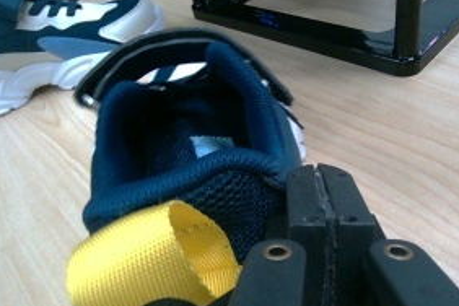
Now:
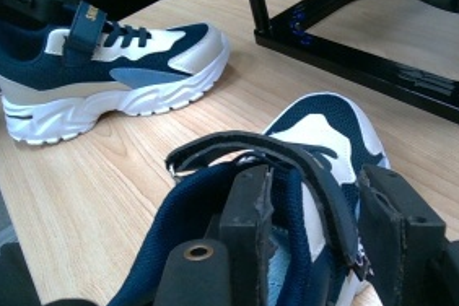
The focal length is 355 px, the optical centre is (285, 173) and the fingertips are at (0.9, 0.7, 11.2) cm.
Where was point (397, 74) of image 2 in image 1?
[321, 30]
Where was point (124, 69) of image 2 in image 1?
[52, 38]
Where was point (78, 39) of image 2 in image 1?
out of view
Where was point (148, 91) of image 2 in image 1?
[81, 62]
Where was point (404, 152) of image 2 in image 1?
[325, 97]
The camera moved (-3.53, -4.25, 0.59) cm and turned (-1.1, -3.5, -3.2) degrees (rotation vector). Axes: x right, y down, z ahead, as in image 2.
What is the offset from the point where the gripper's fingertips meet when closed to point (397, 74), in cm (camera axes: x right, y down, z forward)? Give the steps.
In image 1: (321, 30)
Lens distortion: small
Without the rotation = (321, 30) rotated by (1.1, 3.5, 3.2) degrees = (352, 24)
Disparity in y = 24 - 74 = -50 px
Pixels from centre = 24 - 173 = -149 px
Depth = (focal length * move down - pixels from centre * move ahead) / disparity = (355 * (-4.25) - (-149) * 0.59) / (-50) = (-1508.75 - (-87.91)) / (-50) = -1420.84 / (-50) = 28.4 cm
Right of the camera = (x - centre x) * depth / focal length = (397 - 285) * 28.4 / 355 = 9.0 cm
Down from the camera = (y - centre y) * depth / focal length = (74 - 173) * 28.4 / 355 = -7.9 cm
Offset = (right, down, depth) - fingertips = (9.0, -7.9, 28.4) - (0.9, 0.7, 11.2) = (8.1, -8.6, 17.2) cm
Between the fingers? no
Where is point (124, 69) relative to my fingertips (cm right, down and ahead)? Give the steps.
In image 1: (52, 38)
Lens distortion: small
Without the rotation = (52, 38) rotated by (1.1, 3.5, 3.2) degrees = (88, 23)
Disparity in y = 23 - 69 = -46 px
Pixels from centre = 23 - 173 = -150 px
Depth = (focal length * move down - pixels from centre * move ahead) / disparity = (355 * (-4.25) - (-150) * 0.59) / (-46) = (-1508.75 - (-88.5)) / (-46) = -1420.25 / (-46) = 30.9 cm
Right of the camera = (x - centre x) * depth / focal length = (124 - 285) * 30.9 / 355 = -14.0 cm
Down from the camera = (y - centre y) * depth / focal length = (69 - 173) * 30.9 / 355 = -9.1 cm
Offset = (right, down, depth) - fingertips = (-14.0, -9.1, 30.9) - (0.9, 0.7, 11.2) = (-14.9, -9.8, 19.7) cm
Between the fingers? no
